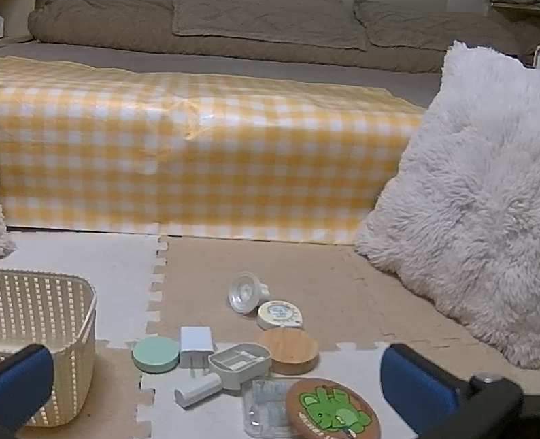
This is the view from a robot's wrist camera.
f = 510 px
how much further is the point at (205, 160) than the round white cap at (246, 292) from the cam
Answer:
I'd say 12cm.
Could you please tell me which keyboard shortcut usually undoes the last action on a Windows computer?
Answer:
Ctrl+Z
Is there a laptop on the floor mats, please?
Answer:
No, there is no laptop on the floor mats.
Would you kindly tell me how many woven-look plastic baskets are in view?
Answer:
There is one basket in view.
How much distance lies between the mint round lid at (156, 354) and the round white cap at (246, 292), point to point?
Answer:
That's roughly 16cm.
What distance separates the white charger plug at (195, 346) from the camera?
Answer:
52cm.
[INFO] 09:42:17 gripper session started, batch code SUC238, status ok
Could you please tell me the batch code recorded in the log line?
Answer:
SUC238
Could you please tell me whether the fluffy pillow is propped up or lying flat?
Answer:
The fluffy pillow is propped up.
